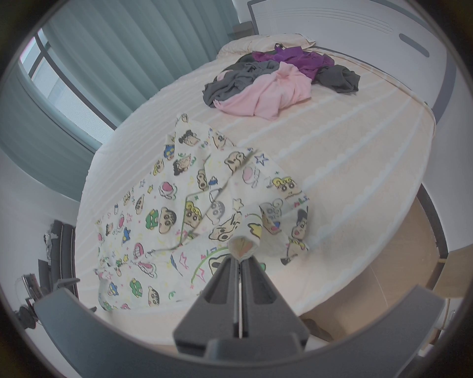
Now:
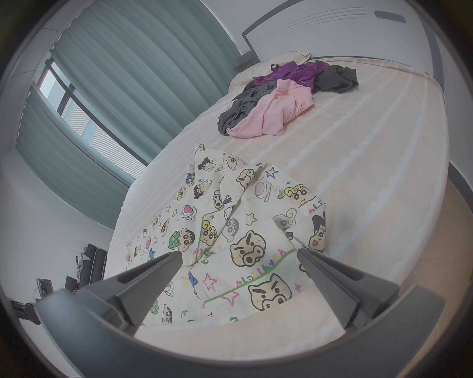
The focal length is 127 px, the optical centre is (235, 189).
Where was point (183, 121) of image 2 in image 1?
[161, 83]
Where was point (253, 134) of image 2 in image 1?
[244, 113]
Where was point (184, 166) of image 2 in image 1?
[161, 135]
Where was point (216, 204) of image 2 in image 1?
[200, 184]
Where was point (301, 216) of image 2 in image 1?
[287, 208]
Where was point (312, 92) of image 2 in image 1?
[312, 84]
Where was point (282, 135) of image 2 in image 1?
[275, 121]
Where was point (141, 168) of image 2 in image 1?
[108, 133]
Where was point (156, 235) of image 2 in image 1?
[129, 212]
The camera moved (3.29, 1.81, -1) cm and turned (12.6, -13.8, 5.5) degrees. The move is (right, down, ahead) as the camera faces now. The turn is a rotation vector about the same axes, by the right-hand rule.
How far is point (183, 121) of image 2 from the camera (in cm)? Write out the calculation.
In image 1: (161, 83)
Lens distortion: too large to triangulate
Depth: about 139.7 cm
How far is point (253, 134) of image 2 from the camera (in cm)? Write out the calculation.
In image 1: (244, 113)
Lens distortion: too large to triangulate
Depth: about 33.2 cm
